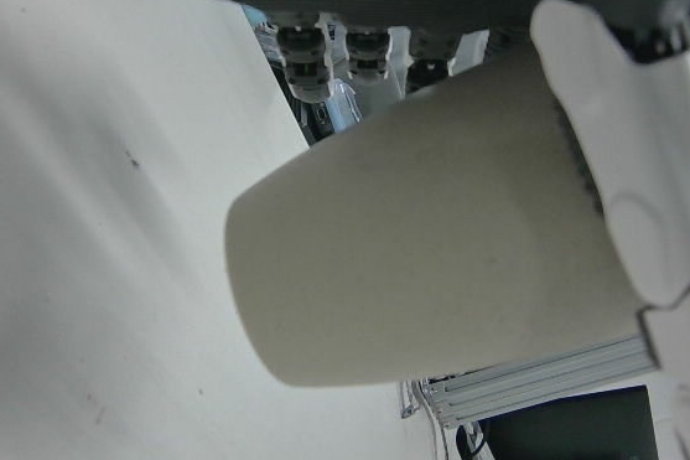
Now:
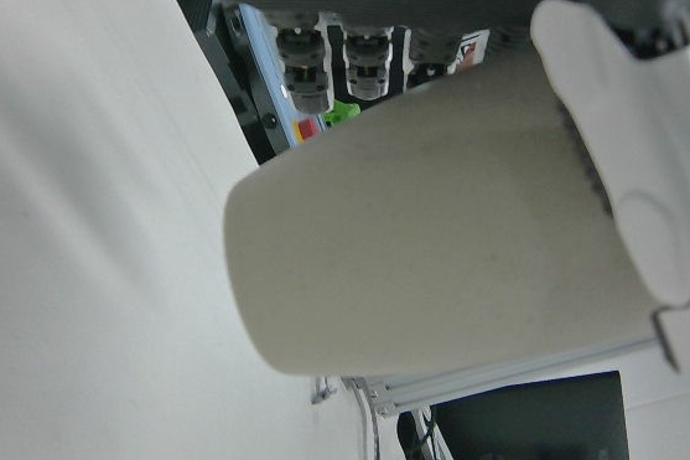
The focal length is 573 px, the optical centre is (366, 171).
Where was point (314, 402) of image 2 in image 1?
[402, 417]
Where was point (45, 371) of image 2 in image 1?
[290, 399]
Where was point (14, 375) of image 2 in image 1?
[281, 402]
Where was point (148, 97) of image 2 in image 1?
hidden
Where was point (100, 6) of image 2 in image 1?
[266, 141]
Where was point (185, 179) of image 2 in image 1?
hidden
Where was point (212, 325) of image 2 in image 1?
hidden
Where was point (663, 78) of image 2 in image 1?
moved
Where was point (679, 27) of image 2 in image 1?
on the gripper
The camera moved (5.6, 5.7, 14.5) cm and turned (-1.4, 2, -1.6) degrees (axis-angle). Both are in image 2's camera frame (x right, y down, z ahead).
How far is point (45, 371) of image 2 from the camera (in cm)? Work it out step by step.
In image 1: (290, 399)
Lens distortion: small
With the camera's turn undone = (290, 399) rotated by (1.4, -2, 1.6) degrees = (264, 382)
Disparity in x = 264 - 45 = 219 px
Pixels from centre = 264 - 366 = -102 px
Depth = (focal length · move right - pixels from centre · move ahead) / disparity = (573 · 5.6 - (-102) · 14.5) / 219 = (3208.8 - (-1479)) / 219 = 4687.8 / 219 = 21.4 cm
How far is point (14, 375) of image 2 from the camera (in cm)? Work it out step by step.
In image 1: (281, 402)
Lens distortion: small
With the camera's turn undone = (281, 402) rotated by (1.4, -2, 1.6) degrees = (255, 384)
Disparity in x = 255 - 14 = 241 px
Pixels from centre = 255 - 366 = -111 px
Depth = (focal length · move right - pixels from centre · move ahead) / disparity = (573 · 5.6 - (-111) · 14.5) / 241 = (3208.8 - (-1609.5)) / 241 = 4818.3 / 241 = 20.0 cm
